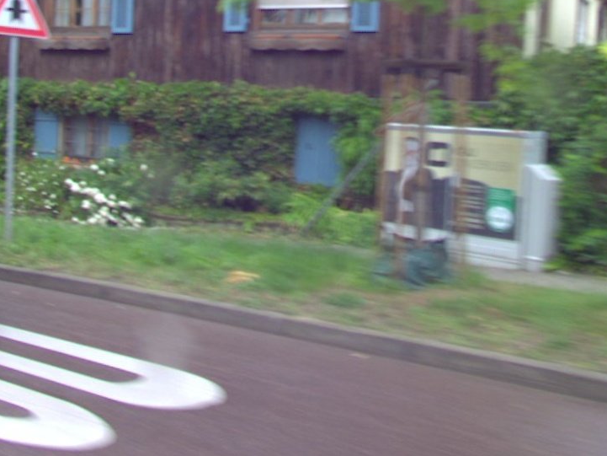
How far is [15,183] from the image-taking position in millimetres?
6010

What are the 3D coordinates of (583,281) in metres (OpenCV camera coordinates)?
(3.00, 0.54, 9.46)

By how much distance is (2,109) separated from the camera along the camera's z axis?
15756 mm

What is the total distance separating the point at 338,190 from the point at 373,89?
162cm

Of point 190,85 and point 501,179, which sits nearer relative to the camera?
point 501,179

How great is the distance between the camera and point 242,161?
1379 centimetres

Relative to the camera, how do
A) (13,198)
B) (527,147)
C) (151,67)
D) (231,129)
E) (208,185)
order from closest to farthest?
1. (13,198)
2. (527,147)
3. (208,185)
4. (231,129)
5. (151,67)

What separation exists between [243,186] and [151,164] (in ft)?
6.85

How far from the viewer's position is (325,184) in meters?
13.4

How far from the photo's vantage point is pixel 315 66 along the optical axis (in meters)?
13.3

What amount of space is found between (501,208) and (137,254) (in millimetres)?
4170

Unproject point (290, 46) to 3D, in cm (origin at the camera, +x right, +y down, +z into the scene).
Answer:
(-23, -281, 1321)

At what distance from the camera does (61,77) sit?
50.8 ft

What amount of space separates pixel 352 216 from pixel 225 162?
10.3ft

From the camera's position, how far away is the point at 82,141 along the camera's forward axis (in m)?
15.8

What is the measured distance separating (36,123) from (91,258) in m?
8.29

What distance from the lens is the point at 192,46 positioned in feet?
46.7

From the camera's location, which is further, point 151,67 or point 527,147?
point 151,67

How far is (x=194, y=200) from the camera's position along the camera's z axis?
1307 centimetres

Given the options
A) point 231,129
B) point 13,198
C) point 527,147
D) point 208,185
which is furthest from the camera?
point 231,129

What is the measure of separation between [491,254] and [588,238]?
3.50 feet

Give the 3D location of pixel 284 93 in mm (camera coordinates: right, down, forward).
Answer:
(-310, -2076, 13278)

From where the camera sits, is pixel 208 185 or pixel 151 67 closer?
pixel 208 185
